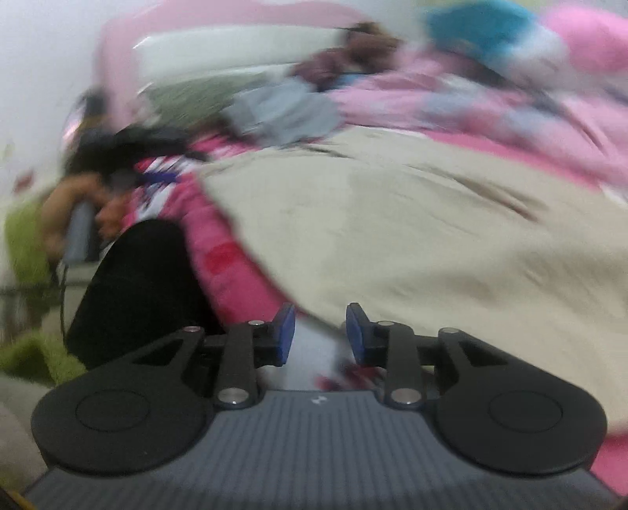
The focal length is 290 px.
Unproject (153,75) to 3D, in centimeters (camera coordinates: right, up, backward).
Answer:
(-65.1, 66.1, -87.8)

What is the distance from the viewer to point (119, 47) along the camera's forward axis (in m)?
0.725

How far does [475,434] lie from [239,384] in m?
0.052

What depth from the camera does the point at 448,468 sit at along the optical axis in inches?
1.39

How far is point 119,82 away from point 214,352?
3.826 feet

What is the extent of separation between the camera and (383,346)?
89 millimetres

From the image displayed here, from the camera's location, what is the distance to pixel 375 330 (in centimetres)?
9.6

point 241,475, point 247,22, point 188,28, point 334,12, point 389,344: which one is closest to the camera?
point 241,475

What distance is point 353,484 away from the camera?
0.035 metres

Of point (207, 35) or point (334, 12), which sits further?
point (334, 12)

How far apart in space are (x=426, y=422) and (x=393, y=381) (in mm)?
15

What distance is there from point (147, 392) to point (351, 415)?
4.5 centimetres

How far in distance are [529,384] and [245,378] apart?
6.9cm

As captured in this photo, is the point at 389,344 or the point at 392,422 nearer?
the point at 392,422

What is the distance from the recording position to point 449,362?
6.9cm

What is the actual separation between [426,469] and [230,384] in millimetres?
46

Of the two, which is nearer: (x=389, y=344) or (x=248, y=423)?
(x=248, y=423)

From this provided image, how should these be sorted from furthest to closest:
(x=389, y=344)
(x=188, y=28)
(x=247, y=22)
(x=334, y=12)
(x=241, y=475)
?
(x=334, y=12)
(x=247, y=22)
(x=188, y=28)
(x=389, y=344)
(x=241, y=475)

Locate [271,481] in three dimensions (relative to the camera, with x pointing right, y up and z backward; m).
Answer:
(-0.008, -0.037, -0.035)

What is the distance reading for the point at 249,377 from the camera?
0.064 m

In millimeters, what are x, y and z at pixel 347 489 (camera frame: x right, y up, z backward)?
(4, -38, -34)

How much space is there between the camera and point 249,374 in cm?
6.6

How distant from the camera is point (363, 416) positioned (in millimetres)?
51
